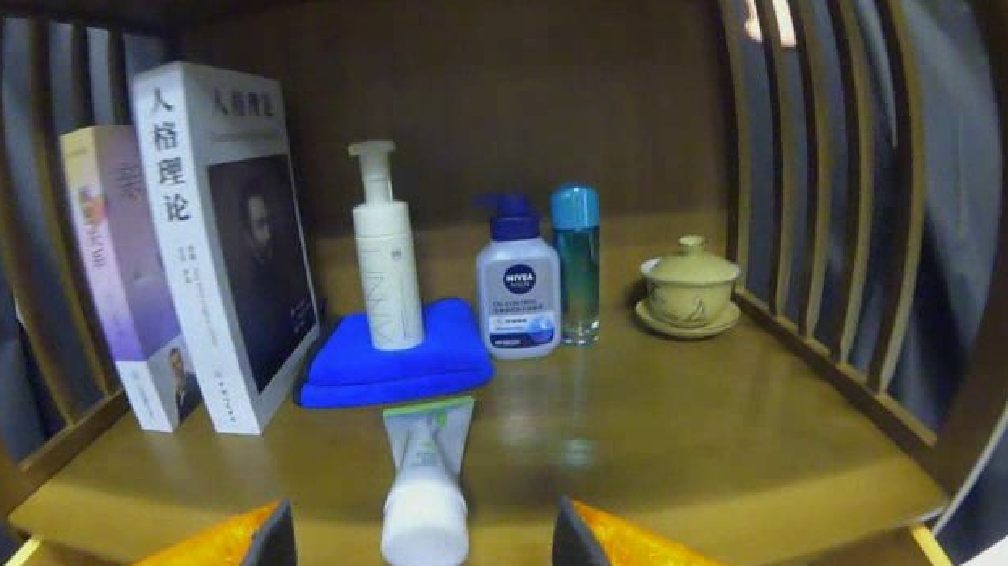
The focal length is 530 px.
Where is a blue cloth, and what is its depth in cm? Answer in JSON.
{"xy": [358, 375], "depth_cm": 36.3}
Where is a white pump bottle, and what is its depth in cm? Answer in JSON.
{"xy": [387, 257], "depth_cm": 39.7}
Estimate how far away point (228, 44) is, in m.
0.443
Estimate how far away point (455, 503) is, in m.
0.204
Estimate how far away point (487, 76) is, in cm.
44.0
